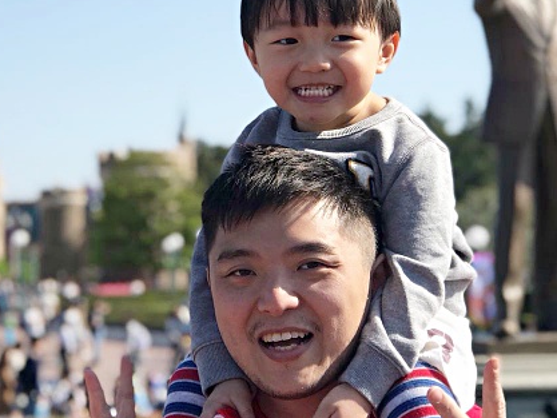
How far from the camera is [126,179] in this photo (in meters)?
53.4

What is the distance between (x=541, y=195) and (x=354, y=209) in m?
6.48

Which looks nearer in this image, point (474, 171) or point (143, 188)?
point (474, 171)

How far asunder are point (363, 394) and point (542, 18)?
20.7 ft

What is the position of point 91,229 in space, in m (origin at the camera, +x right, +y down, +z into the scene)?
(-9.07, 0.98, 59.52)

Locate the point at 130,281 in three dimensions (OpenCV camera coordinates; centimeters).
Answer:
(-684, 333, 5681)

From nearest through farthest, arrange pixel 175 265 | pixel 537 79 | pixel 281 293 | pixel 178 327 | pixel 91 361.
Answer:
pixel 281 293, pixel 537 79, pixel 178 327, pixel 91 361, pixel 175 265

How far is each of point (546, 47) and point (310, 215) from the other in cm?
623

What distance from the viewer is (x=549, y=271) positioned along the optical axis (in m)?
8.72

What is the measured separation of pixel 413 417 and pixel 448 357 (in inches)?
6.5

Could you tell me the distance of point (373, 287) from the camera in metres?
2.17

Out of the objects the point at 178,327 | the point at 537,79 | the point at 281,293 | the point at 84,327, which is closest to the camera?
the point at 281,293

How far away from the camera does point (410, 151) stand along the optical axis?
2.15 m

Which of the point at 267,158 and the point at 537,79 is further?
the point at 537,79

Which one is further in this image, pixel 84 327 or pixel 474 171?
pixel 474 171

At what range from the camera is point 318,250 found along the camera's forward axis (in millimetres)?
2070

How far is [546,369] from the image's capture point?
806 centimetres

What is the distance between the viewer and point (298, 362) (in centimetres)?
209

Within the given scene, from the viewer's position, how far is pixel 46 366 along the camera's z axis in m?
23.1

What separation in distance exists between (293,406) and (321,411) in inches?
5.9

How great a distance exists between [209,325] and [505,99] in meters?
6.16

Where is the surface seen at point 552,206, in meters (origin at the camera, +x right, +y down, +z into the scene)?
(1.82, -0.02, 8.39)

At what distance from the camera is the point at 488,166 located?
38.9m
